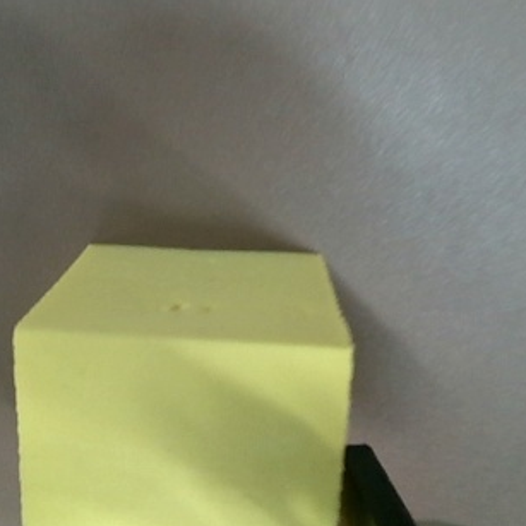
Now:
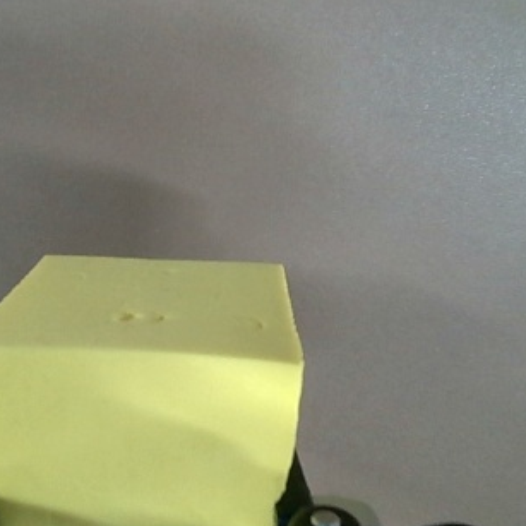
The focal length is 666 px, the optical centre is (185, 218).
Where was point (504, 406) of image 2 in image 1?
[33, 108]
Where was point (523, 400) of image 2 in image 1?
[61, 104]
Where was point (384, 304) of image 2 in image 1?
out of view
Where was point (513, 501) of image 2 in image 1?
[20, 262]
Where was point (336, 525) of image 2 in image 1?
on the gripper
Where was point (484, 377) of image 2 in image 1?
[12, 52]
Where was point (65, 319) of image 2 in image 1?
moved
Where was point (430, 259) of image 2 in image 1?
out of view
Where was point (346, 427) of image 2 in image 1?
out of view
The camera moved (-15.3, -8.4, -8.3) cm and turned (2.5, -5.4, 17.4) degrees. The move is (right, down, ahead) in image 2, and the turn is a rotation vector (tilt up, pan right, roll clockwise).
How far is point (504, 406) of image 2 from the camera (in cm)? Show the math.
Match in image 1: (33, 108)
Lens distortion: small
Without the rotation = (33, 108) rotated by (-2.5, 5.4, -17.4) degrees = (77, 179)
Shift in x = 77 − 504 = -427 px
Pixels from centre = 77 − 185 = -108 px
Depth = (focal length × move right − pixels from centre × move ahead) / shift = (666 × (-15.3) − (-108) × (-8.3)) / (-427) = (-10189.8 − 896.4) / (-427) = -11086.2 / (-427) = 26.0 cm
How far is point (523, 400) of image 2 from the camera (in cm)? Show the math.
Match in image 1: (61, 104)
Lens distortion: small
Without the rotation = (61, 104) rotated by (-2.5, 5.4, -17.4) degrees = (101, 167)
Shift in x = 101 − 523 = -422 px
Pixels from centre = 101 − 185 = -84 px
Depth = (focal length × move right − pixels from centre × move ahead) / shift = (666 × (-15.3) − (-84) × (-8.3)) / (-422) = (-10189.8 − 697.2) / (-422) = -10887 / (-422) = 25.8 cm
